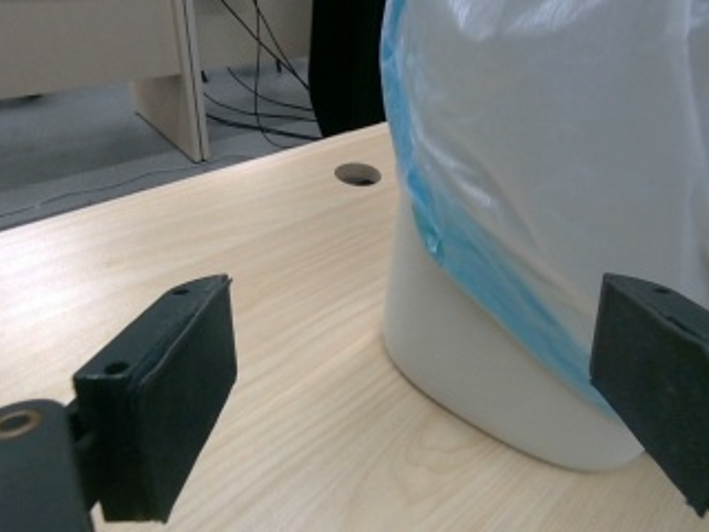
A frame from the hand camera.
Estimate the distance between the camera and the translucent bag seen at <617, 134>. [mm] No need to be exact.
141
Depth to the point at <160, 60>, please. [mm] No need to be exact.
1475
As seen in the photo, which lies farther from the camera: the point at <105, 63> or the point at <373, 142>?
point at <105, 63>
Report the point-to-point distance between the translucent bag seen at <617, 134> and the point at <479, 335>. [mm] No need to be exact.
126
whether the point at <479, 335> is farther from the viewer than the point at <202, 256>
No.
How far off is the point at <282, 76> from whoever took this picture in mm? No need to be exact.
2364
